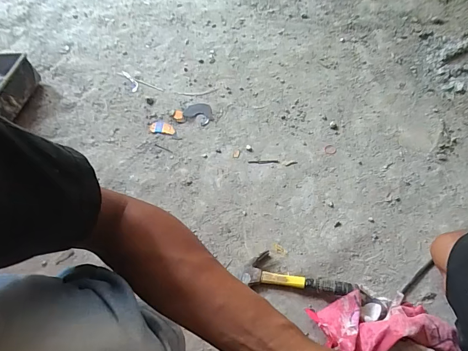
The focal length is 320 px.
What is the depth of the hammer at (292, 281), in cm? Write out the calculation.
Edge pixels: (241, 274), (357, 287)
True span parallel to the image plane: about 23.2 cm
Apparent span = sqrt((357 - 241)^2 + (287 - 274)^2) = 117 px
Depth = focal length * true span / apparent span = 320 * 23.2 / 117 = 63.5 cm
